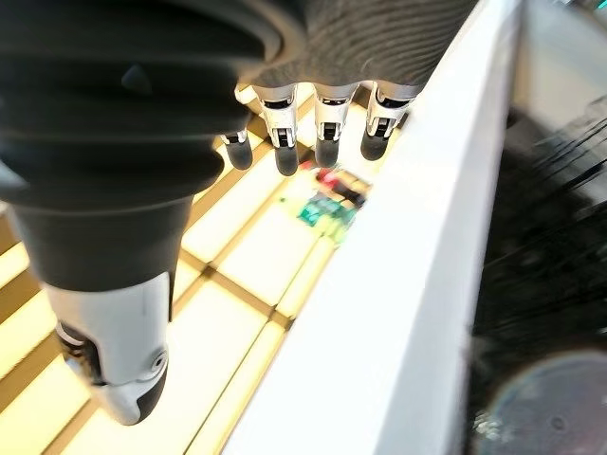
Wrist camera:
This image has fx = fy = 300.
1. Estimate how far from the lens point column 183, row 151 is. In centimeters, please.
Approximately 6.1 cm.
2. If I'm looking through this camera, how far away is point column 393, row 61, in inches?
Approximately 3.3 in.
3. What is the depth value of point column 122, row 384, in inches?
Approximately 2.9 in.
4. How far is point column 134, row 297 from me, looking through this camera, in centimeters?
Approximately 6.6 cm.
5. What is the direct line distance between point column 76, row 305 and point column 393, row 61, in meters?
Approximately 0.099 m.
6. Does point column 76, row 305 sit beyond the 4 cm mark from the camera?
Yes.
